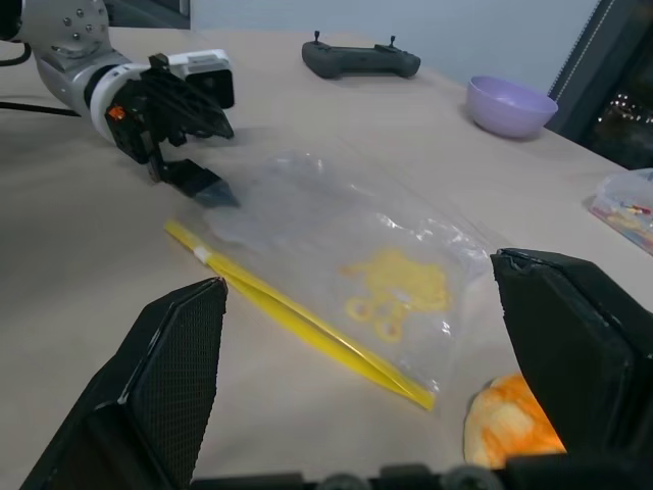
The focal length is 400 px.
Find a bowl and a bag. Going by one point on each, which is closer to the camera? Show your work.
Bowl: pixel (510, 105), depth ≈ 54.8 cm
Bag: pixel (347, 265), depth ≈ 30.7 cm
Depths: 30.7 < 54.8
Closer: bag
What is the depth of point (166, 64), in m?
0.314
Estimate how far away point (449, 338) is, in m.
0.272
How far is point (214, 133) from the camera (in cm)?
27.9
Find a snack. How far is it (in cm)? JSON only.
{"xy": [505, 434], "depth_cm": 21.6}
